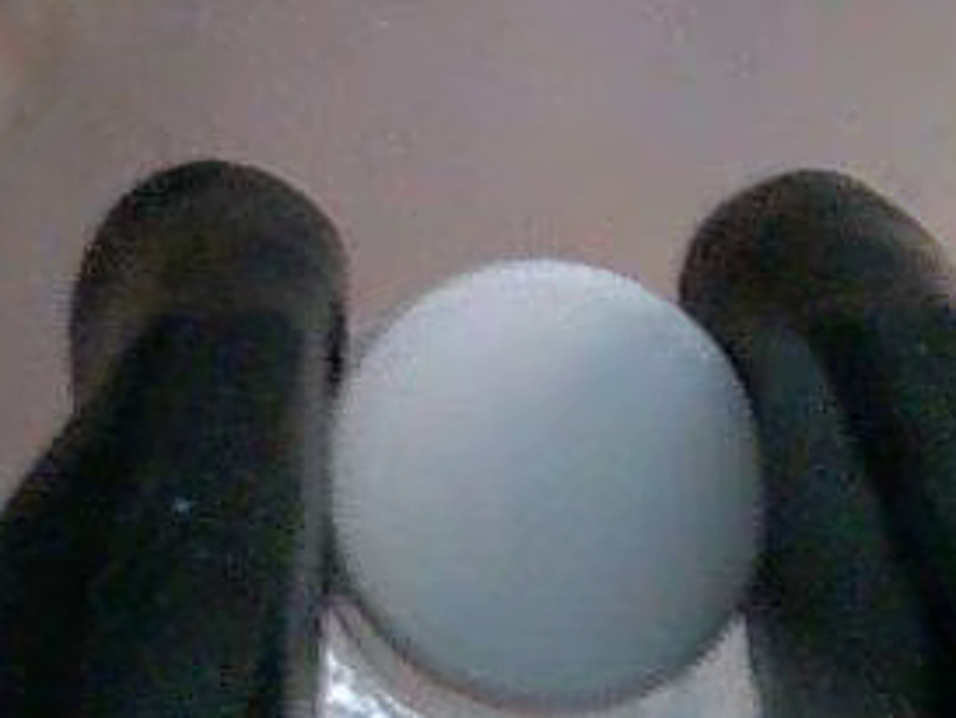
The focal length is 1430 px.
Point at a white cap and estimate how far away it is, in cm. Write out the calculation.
Position in the image: (544, 457)
Edge pixels: (548, 264), (548, 705)
Size in pixels = 705 - 264 = 441 px
Actual size ~ 2.7 cm
Depth = focal length * actual size / size in pixels = 1430 * 2.7 / 441 = 8.8 cm
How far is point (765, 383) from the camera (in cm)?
8.4
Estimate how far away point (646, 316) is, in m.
0.087
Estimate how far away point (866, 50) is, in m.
0.640
